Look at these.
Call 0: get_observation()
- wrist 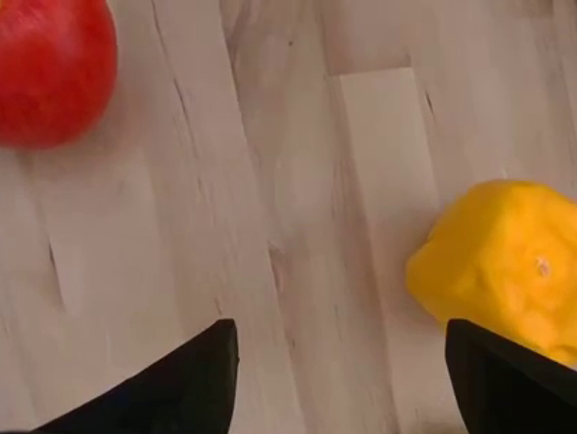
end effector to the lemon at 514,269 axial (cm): 5.7
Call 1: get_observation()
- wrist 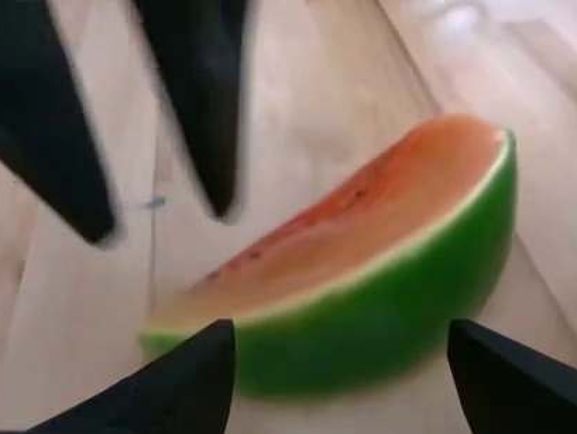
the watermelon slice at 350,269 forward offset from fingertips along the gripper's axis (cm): 1.3
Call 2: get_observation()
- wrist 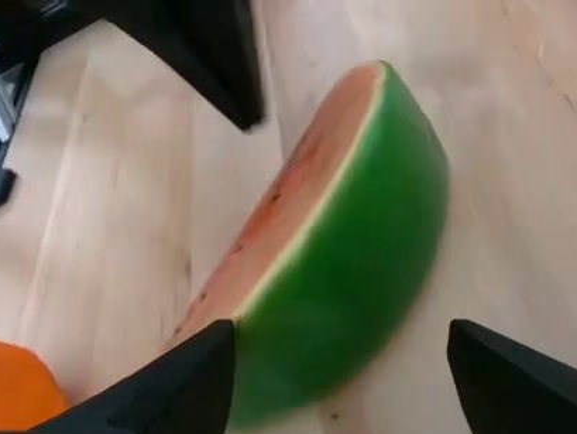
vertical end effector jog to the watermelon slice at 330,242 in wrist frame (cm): 1.9 up
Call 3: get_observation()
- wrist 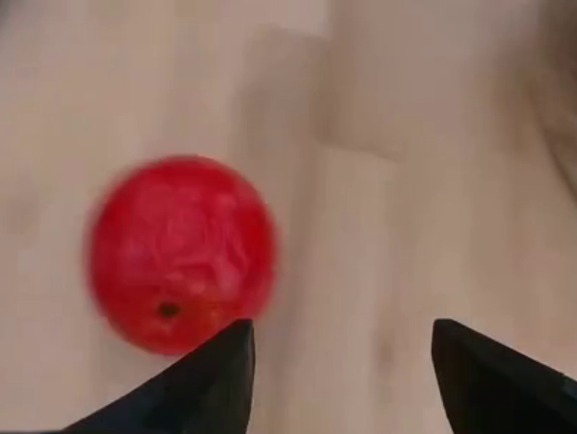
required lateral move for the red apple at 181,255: left
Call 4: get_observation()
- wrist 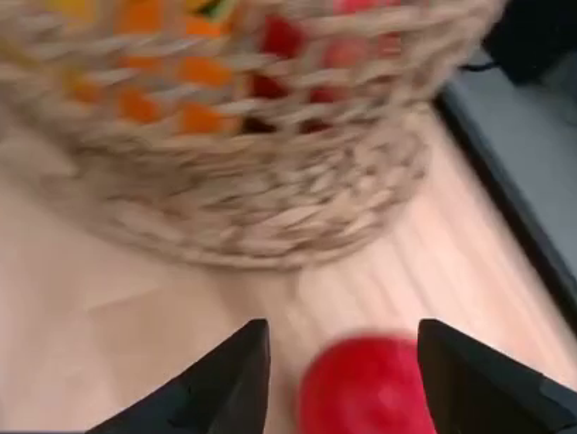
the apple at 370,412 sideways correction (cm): 1.6 to the right
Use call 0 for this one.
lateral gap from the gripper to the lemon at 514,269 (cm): 6.3 to the right
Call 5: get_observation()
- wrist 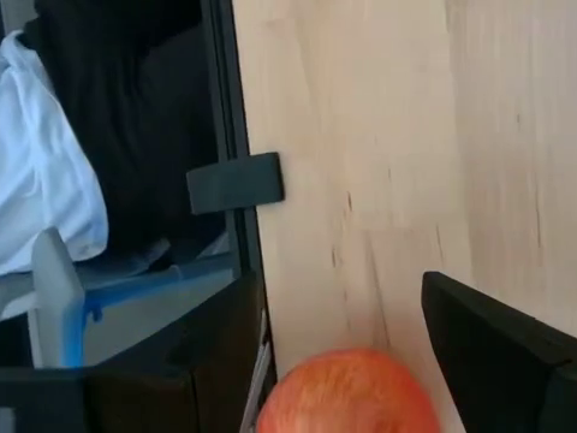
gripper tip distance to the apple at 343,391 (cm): 5.1
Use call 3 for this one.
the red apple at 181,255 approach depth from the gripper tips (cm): 5.3
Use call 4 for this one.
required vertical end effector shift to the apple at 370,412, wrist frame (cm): 7.6 down
